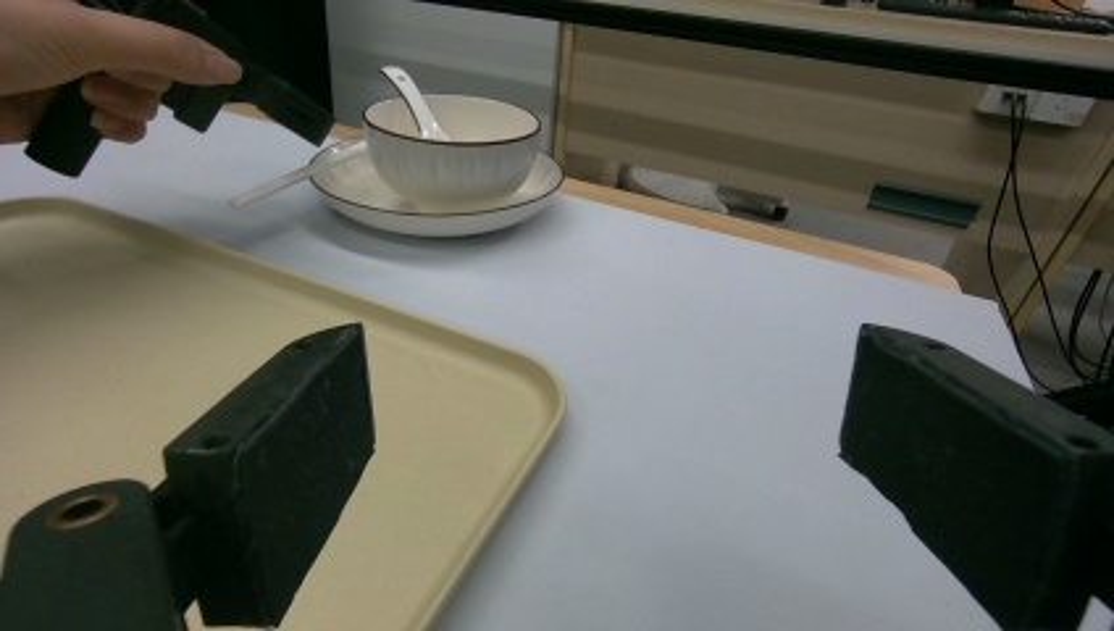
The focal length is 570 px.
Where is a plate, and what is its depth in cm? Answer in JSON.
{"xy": [361, 187], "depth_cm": 41.2}
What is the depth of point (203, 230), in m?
0.364
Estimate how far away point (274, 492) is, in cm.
6.8
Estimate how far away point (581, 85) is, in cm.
144.2
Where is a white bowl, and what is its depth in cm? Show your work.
Position in the image: (468, 169)
Opposite edges: (369, 153), (534, 153)
Apparent size = 534 - 369 = 165 px
Physical size ≈ 10.3 cm
Depth = focal length × physical size / apparent size = 570 × 10.3 / 165 = 35.6 cm
